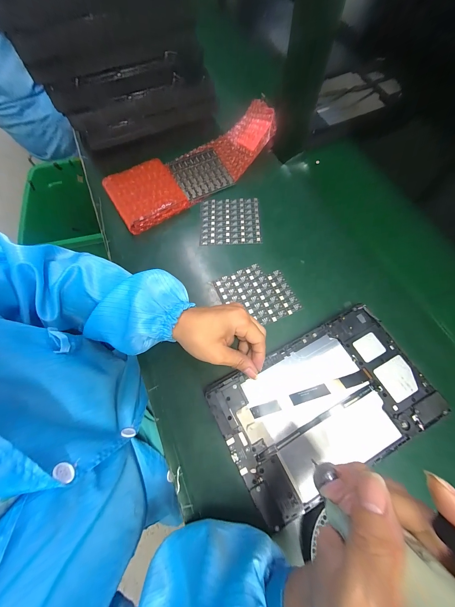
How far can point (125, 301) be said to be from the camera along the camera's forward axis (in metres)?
0.252

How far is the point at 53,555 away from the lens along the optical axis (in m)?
0.180

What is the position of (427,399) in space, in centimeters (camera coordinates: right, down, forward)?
(22.9, 11.0, 25.8)

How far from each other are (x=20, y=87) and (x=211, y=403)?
105.9 centimetres

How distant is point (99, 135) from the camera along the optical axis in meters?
0.371

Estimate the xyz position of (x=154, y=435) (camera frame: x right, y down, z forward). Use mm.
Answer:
(-118, 214, 364)

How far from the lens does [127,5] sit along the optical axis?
0.282 m

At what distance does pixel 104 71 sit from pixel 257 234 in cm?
32.9

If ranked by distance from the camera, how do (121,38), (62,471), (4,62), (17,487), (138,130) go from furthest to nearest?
(4,62), (138,130), (121,38), (62,471), (17,487)

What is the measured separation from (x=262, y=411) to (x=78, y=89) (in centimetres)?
52.1

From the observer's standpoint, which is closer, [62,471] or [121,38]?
[62,471]

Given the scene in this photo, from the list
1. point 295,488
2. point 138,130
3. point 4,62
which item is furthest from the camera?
point 4,62

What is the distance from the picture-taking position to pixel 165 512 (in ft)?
1.215

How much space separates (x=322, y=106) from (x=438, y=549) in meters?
0.627

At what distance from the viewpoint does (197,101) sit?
392 mm

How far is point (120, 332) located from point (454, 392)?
0.402 metres

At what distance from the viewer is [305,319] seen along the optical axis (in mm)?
312

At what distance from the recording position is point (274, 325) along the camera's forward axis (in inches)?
12.32

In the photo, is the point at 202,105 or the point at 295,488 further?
the point at 202,105

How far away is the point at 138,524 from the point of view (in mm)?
287

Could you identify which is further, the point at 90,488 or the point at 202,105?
the point at 202,105

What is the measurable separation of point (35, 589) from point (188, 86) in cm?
61.4

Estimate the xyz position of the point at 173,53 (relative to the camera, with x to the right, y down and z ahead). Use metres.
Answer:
(-0.082, -0.378, 0.336)
